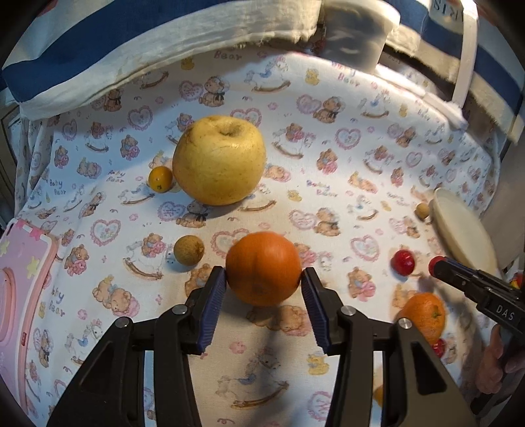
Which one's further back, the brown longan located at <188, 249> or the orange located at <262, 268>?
brown longan
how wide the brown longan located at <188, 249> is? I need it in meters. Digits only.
0.02
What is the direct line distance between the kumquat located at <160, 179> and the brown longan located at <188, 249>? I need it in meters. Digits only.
0.09
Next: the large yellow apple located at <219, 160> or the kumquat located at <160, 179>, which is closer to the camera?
large yellow apple
